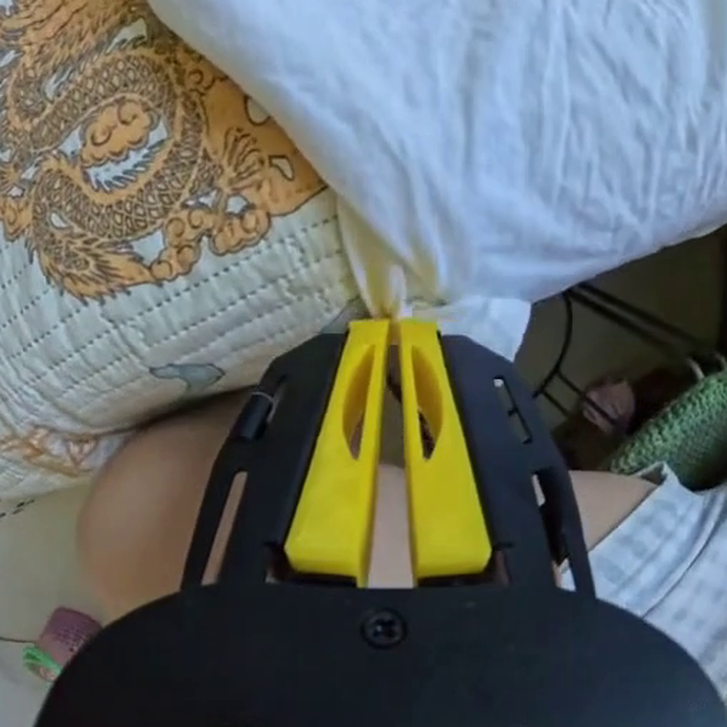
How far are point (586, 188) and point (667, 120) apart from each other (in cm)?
9.6

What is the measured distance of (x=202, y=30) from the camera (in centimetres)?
14.9

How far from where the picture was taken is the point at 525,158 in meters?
0.21

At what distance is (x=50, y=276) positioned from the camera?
0.20 meters

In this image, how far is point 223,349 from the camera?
0.25 meters

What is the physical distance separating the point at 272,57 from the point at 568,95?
0.18 metres

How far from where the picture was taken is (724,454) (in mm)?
399

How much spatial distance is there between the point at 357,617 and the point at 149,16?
0.922 feet

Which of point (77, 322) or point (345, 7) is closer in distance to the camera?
point (345, 7)

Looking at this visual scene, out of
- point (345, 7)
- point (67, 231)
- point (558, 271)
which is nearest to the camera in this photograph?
point (345, 7)

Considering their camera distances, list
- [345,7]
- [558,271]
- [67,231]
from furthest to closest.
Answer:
[558,271], [67,231], [345,7]

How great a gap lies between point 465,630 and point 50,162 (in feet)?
0.91

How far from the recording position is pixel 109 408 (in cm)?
26.9

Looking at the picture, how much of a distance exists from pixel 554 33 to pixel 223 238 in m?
0.24

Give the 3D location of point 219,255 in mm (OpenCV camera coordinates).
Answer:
(-81, -58, 211)

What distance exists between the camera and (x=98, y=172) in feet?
0.60

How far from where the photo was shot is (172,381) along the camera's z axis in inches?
10.32

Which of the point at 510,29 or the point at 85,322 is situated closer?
the point at 510,29

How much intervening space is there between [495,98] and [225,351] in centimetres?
22.7

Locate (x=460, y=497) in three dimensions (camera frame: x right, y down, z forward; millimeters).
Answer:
(18, 26, 73)

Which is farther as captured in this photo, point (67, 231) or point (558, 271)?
point (558, 271)

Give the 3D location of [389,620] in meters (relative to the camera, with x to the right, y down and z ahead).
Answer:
(0.003, 0.038, 0.053)

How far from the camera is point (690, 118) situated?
0.675 feet
